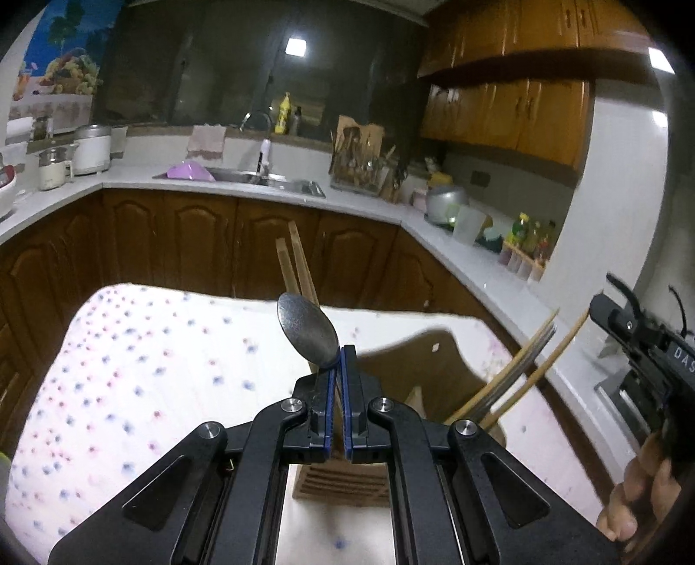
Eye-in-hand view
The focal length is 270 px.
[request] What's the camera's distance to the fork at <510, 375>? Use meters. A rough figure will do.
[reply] 0.18 m
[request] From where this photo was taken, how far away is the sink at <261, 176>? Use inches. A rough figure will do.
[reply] 52 in
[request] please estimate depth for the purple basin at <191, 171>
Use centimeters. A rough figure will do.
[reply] 106 cm
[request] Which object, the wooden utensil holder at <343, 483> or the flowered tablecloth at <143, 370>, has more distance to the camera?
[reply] The flowered tablecloth
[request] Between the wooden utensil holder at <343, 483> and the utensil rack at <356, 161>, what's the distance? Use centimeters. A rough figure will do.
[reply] 144 cm
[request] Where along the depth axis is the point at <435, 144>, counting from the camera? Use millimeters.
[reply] 1633 mm
